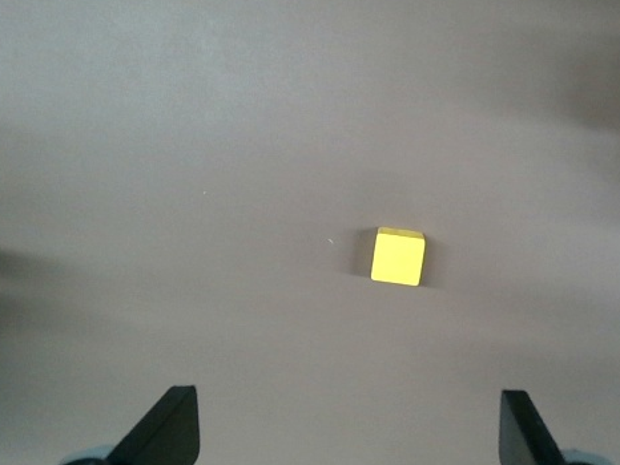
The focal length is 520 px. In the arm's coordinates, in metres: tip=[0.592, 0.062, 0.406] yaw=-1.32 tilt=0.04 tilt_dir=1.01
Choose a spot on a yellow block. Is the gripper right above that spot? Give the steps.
Yellow block: pixel (401, 247)
Spot straight below the gripper: (383, 243)
Gap right in the image ≈ 0.017 m
Gap up in the image ≈ -0.004 m
Image right, in the arm's axes = (cos(yaw), sin(yaw)) = (cos(-1.32), sin(-1.32)) = (0.248, -0.969)
Image up, in the arm's axes = (-sin(yaw), cos(yaw)) = (0.969, 0.248)
Move = gap right · image right + gap up · image up = 0.017 · (0.248, -0.969) + (-0.004) · (0.969, 0.248) = (0.000, -0.017) m
New position = tip + move = (0.592, 0.062) + (0.000, -0.017) = (0.592, 0.045) m
Distance to move = √(0.000² + (-0.017)²) = 0.017 m
Lined up (within 0.02 m)? 0.017 < 0.02, so yes
